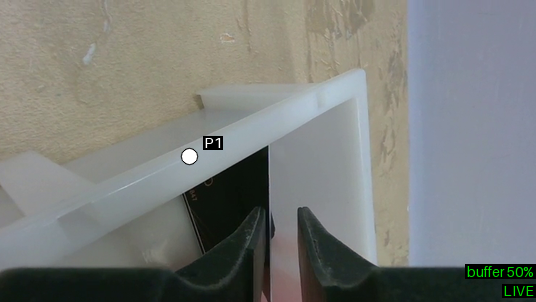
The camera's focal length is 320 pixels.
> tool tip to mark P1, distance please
7.3 cm
